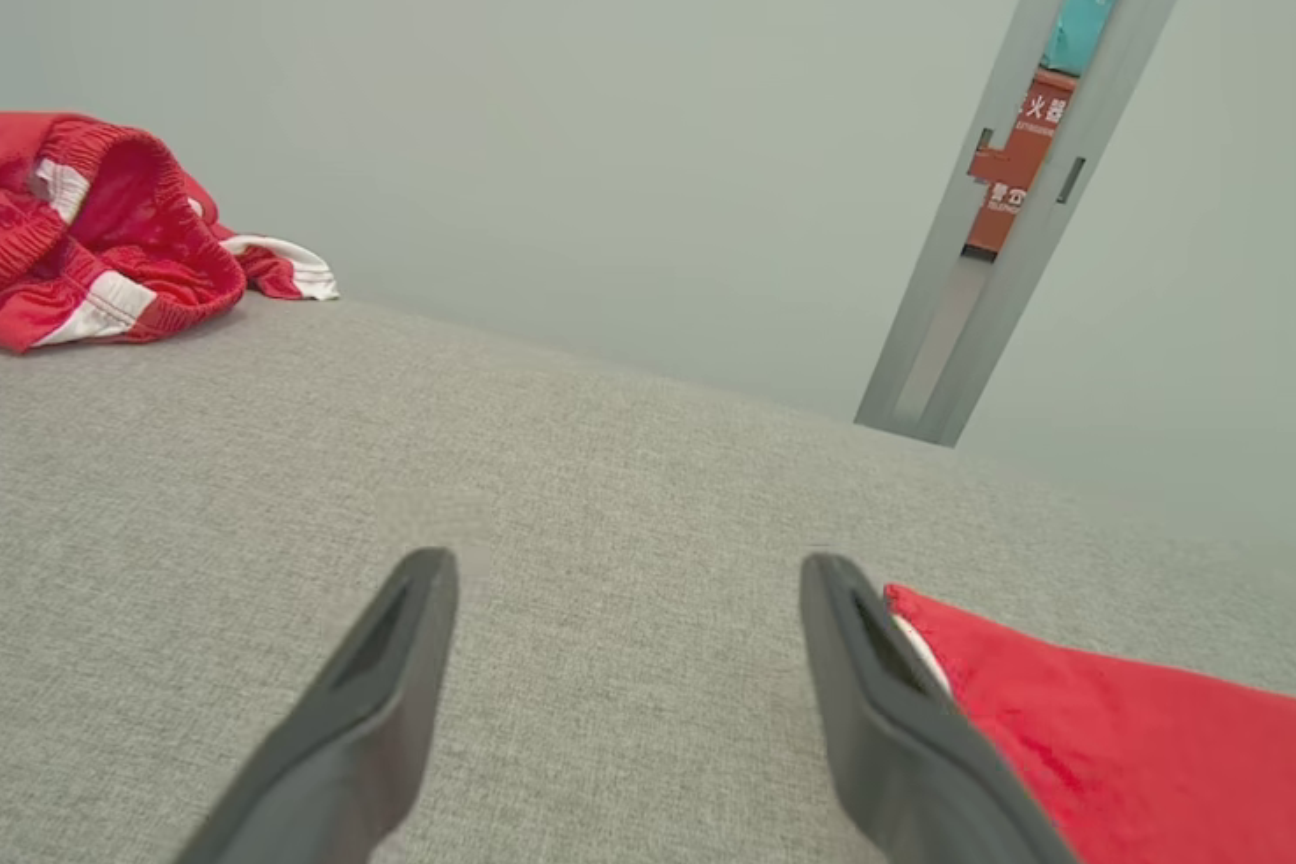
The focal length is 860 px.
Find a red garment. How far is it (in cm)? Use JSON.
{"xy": [44, 237], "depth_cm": 36.6}
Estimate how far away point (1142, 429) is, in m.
0.745
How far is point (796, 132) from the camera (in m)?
0.655
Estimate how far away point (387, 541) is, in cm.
28.8
